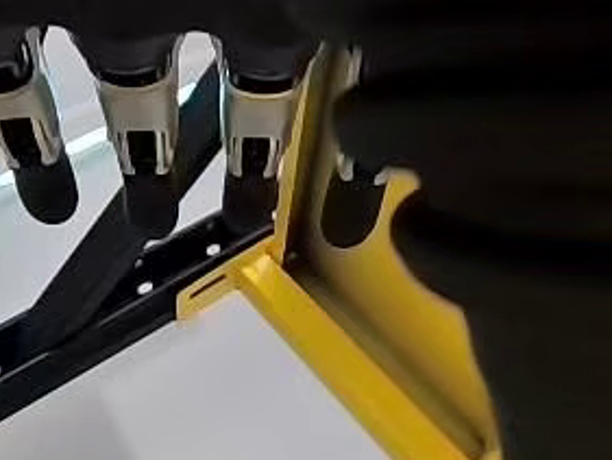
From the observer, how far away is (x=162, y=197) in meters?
0.210

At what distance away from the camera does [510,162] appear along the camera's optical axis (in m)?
0.067

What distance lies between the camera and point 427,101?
6.5 cm

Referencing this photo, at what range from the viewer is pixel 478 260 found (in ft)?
0.234

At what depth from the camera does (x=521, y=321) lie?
0.235ft

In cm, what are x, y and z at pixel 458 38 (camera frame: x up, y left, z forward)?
(1.5, -1.2, 6.2)

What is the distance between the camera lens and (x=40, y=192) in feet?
0.618

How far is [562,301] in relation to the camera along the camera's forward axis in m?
0.067

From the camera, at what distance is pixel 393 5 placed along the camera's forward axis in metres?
0.062

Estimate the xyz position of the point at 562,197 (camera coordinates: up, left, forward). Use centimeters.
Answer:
(0.2, -2.2, 6.6)

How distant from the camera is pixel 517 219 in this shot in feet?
0.227
